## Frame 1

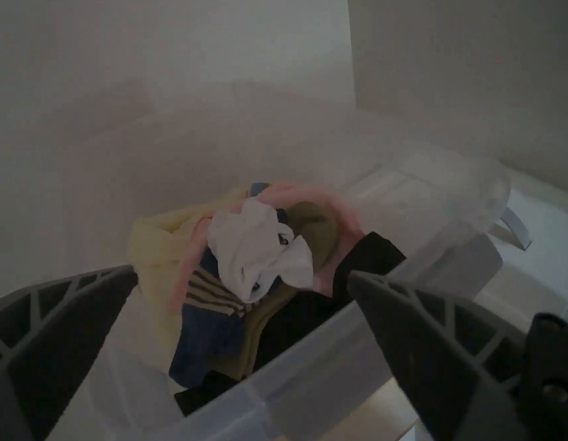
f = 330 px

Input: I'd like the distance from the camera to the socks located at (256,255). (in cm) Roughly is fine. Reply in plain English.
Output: In this image, the depth of the socks located at (256,255) is roughly 31 centimetres.
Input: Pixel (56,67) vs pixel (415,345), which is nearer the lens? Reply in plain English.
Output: Of pixel (56,67) and pixel (415,345), the lower depth value goes to pixel (415,345).
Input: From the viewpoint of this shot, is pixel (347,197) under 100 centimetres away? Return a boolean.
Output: True
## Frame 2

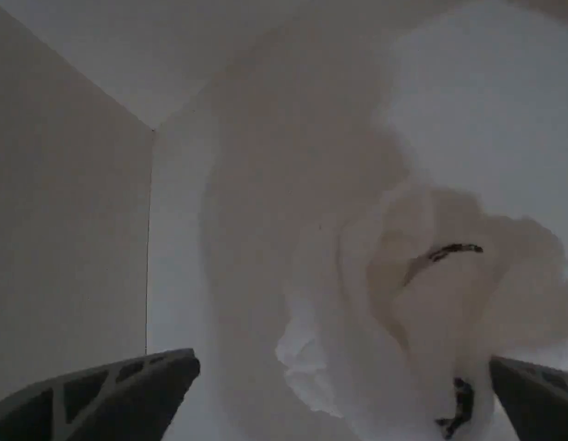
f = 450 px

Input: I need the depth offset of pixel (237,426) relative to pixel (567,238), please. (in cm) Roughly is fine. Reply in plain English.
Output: The offset in depth of pixel (237,426) relative to pixel (567,238) is 6 centimetres.
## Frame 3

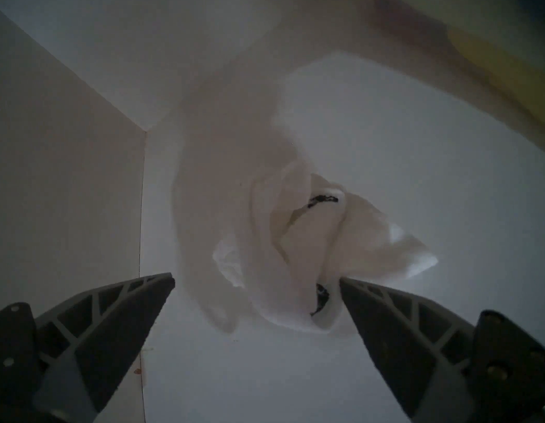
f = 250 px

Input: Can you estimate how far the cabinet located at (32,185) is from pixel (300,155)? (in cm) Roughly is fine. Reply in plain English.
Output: The segment joining pixel (300,155) and the cabinet located at (32,185) has a length of 26 centimetres.
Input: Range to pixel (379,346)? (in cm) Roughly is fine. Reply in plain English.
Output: Looking through the camera, pixel (379,346) is about 8 centimetres away.
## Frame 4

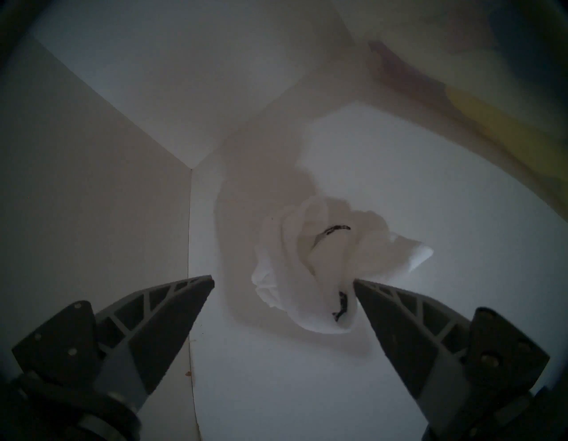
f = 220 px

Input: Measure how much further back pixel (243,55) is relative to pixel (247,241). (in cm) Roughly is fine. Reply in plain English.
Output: From the viewpoint, pixel (243,55) is farther than pixel (247,241) by approximately 8 centimetres.
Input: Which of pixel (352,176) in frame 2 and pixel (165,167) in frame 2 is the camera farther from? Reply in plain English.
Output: Out of pixel (352,176) in frame 2 and pixel (165,167) in frame 2, the one further from the camera is pixel (165,167) in frame 2.
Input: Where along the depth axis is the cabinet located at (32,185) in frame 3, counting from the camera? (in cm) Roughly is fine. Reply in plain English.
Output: Seen from the camera, the cabinet located at (32,185) in frame 3 lies at a depth of 20 centimetres.
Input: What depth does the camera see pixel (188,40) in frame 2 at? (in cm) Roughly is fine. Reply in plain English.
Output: Pixel (188,40) in frame 2 appears at a camera distance of 43 centimetres.
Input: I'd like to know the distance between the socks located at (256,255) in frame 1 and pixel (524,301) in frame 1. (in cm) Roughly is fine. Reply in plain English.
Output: A string stretched from the socks located at (256,255) in frame 1 to pixel (524,301) in frame 1 would measure 32 centimetres.
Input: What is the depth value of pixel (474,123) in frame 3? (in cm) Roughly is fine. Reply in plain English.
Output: The depth of pixel (474,123) in frame 3 is 15 centimetres.
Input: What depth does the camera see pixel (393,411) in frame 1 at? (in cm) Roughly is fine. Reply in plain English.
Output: Along the camera's viewing axis, pixel (393,411) in frame 1 is 32 centimetres out.
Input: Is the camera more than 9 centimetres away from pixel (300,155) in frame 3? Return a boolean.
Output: True
